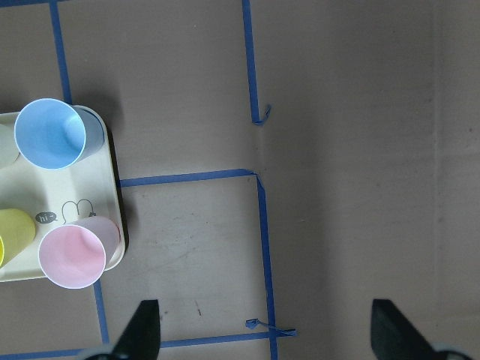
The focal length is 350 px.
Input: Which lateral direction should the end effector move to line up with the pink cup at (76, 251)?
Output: left
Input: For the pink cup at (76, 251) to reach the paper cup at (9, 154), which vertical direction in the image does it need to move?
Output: up
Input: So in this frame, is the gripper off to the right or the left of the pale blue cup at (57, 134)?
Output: right
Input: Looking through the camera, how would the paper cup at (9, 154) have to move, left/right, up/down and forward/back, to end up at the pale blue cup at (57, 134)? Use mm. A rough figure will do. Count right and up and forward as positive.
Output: [50, 26, 17]
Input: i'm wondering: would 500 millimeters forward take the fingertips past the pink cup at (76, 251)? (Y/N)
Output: Y.
